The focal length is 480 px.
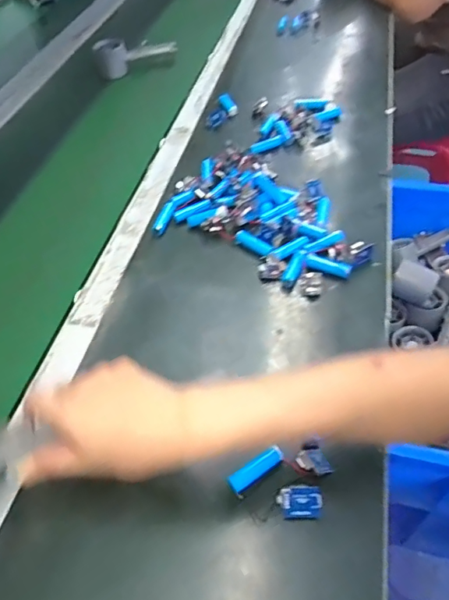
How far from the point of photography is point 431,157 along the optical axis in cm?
130.4

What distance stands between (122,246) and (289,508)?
355 mm

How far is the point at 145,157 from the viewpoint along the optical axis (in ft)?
2.33

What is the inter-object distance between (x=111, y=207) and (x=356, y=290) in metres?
0.33

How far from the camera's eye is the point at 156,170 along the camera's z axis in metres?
0.68

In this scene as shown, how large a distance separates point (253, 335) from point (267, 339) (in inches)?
0.67

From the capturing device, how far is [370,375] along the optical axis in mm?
347

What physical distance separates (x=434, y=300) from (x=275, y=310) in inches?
12.74

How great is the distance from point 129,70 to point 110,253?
49.2 cm

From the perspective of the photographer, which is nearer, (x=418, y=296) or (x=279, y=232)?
(x=279, y=232)

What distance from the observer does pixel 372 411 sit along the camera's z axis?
1.134 feet

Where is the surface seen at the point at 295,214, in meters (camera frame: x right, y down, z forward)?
(0.090, -0.107, 0.601)

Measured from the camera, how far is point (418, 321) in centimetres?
73.2

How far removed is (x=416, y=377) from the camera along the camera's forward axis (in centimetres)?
33.8

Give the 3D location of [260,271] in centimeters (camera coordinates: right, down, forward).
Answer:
(4.1, -3.3, 54.8)

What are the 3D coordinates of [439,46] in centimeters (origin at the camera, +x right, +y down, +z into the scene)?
(49.6, -58.7, 110.8)

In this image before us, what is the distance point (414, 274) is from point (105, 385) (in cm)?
51.9

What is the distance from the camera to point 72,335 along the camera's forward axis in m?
0.51

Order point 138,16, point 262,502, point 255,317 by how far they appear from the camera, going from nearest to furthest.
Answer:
point 262,502, point 255,317, point 138,16

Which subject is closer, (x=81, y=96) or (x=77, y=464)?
(x=77, y=464)

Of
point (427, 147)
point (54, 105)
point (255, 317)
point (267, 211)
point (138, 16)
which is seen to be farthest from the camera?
point (427, 147)

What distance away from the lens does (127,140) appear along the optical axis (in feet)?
2.49
